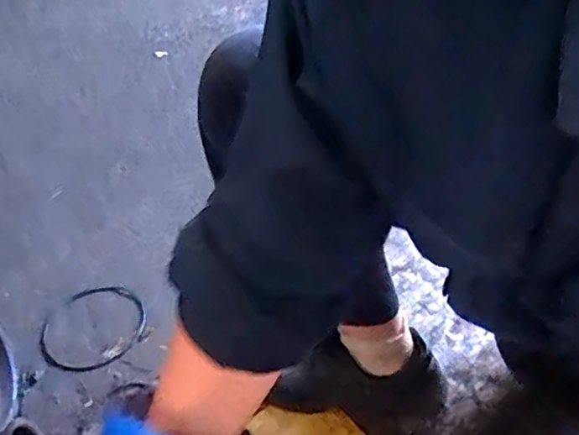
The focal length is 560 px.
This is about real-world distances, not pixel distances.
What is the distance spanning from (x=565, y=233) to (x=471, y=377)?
1.719ft

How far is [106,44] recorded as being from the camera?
4.269ft

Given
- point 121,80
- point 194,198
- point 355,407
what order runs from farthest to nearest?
point 121,80 → point 194,198 → point 355,407

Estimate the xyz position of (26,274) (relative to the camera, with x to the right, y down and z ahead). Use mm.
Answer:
(-435, 94, 932)

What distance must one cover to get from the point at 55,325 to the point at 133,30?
0.780 m

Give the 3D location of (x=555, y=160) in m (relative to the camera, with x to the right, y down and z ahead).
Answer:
(0.114, -0.024, 0.241)

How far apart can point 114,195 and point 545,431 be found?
806mm

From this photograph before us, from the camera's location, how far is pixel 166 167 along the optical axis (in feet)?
3.633

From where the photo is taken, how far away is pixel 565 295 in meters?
0.293

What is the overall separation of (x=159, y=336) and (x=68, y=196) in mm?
380

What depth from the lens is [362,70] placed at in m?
0.254

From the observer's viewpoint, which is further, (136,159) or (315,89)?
(136,159)

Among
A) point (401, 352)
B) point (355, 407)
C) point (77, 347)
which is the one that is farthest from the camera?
point (77, 347)

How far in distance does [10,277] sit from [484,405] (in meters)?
0.749

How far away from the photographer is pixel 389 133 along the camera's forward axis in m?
0.267

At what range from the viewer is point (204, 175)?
1.092 metres

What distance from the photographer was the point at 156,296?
0.883 metres

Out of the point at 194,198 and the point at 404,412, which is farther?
the point at 194,198

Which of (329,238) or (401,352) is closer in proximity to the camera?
(329,238)

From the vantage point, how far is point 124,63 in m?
1.270

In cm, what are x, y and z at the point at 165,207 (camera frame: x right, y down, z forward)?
(-22.8, -1.8, 103.8)

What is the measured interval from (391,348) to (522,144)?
45.1cm

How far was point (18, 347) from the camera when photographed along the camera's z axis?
2.656ft
